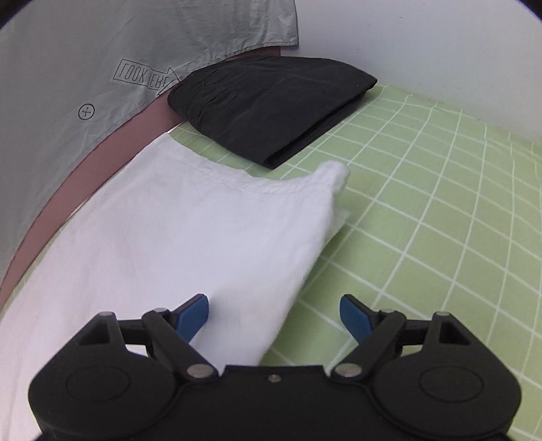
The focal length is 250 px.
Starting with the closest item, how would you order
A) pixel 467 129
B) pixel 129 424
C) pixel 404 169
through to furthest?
1. pixel 129 424
2. pixel 404 169
3. pixel 467 129

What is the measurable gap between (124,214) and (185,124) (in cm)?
23.8

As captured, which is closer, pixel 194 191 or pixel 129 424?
pixel 129 424

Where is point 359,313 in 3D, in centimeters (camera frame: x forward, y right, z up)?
(10.2, 3.7, -3.5)

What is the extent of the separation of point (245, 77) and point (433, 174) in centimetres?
30.6

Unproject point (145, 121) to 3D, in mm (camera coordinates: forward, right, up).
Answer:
(369, -229, 199)

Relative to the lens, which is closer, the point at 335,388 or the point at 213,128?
the point at 335,388

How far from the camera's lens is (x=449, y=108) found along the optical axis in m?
0.298

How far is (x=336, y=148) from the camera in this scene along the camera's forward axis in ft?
0.884

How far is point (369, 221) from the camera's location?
20.1 centimetres

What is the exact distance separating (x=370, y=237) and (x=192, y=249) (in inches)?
5.52

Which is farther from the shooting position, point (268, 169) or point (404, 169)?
point (268, 169)

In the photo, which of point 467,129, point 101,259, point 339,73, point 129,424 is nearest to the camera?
point 129,424

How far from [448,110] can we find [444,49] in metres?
0.103

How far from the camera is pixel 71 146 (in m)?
0.292

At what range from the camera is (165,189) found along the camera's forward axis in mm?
246

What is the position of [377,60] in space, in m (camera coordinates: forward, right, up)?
(0.340, 0.179, 0.306)

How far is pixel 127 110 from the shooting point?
340mm

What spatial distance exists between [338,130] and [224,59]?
12.79 inches

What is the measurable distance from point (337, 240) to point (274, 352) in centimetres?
9.9

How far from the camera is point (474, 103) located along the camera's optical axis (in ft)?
0.873

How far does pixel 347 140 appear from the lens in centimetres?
27.7

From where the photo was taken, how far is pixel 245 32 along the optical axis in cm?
40.2
